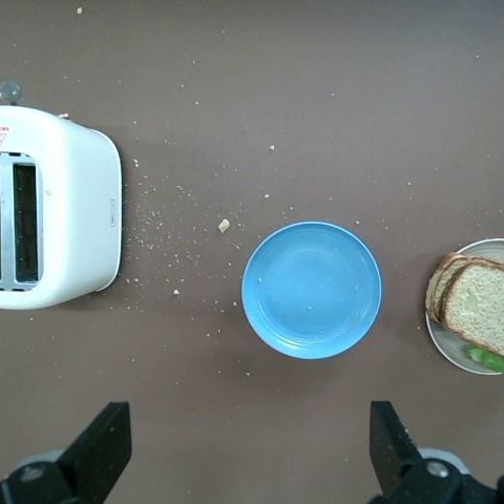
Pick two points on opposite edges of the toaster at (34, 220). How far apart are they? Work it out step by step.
Real size: about 21.3 cm
Edge pixels: (34, 109), (34, 308)
Apparent size = 308 - 109 = 199 px
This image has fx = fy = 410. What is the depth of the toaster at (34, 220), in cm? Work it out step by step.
Distance = focal length * real size / apparent size = 410 * 21.3 / 199 = 43.9 cm
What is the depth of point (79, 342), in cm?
61.5
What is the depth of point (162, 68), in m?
0.572
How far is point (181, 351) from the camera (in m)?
0.614
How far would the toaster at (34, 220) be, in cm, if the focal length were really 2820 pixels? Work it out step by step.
Distance = focal length * real size / apparent size = 2820 * 21.3 / 199 = 301.8 cm
